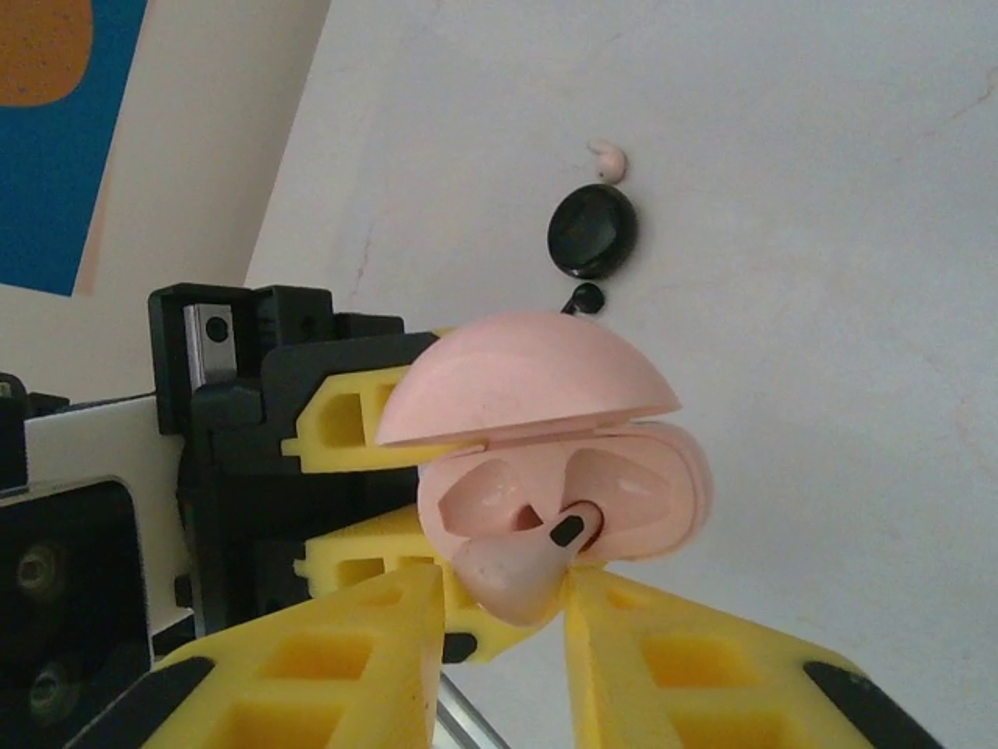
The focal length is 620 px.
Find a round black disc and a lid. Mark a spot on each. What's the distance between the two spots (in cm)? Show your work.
Round black disc: pixel (594, 225), depth ≈ 30.7 cm
Lid: pixel (515, 375), depth ≈ 8.5 cm
Offset in the image plane ≈ 8.8 cm
Depth offset = 30.7 − 8.5 = 22.2 cm
Total distance = √(offset in the image plane² + depth offset²) = √(8.8² + 22.2²) = 23.9 cm
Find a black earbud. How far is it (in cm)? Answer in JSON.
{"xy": [587, 300], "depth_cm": 31.7}
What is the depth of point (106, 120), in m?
0.555
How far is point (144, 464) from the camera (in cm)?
13.4
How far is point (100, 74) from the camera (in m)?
0.542
